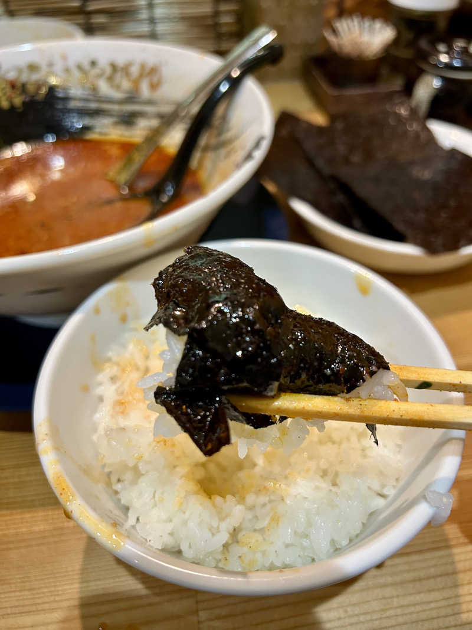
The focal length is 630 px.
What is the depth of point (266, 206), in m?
0.26
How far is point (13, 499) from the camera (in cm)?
19.4
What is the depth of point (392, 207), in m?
0.25
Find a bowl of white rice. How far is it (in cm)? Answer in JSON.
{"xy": [256, 476], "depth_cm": 18.1}
